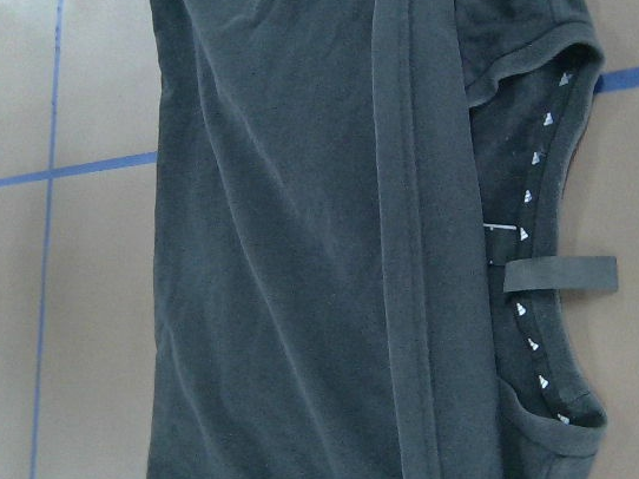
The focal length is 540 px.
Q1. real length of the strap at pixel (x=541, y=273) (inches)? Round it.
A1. 2 inches.

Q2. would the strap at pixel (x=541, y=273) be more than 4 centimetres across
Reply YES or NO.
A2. NO.

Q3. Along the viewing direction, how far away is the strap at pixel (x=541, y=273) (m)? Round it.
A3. 0.27 metres.

